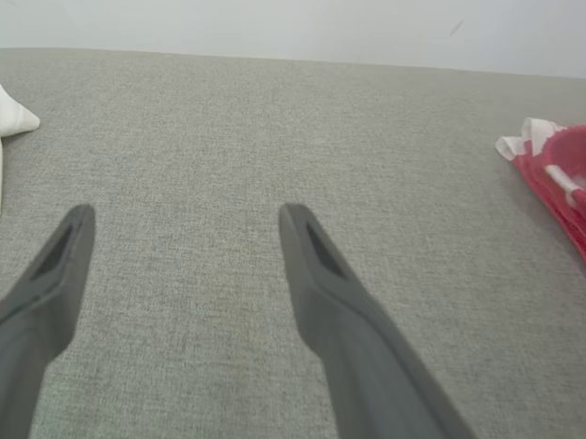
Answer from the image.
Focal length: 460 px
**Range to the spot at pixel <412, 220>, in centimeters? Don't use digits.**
Twenty-six centimetres

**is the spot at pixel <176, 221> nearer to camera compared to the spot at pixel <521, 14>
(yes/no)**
Yes

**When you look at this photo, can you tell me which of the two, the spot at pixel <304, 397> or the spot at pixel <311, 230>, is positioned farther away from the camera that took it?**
The spot at pixel <304, 397>

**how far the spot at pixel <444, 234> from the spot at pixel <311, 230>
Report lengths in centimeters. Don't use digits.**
Seventeen centimetres

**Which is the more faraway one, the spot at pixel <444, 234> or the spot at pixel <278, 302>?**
The spot at pixel <444, 234>

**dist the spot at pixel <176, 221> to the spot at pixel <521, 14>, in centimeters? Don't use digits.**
Fifty-seven centimetres

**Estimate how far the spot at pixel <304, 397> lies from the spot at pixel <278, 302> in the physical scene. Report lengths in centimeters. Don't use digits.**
Four centimetres

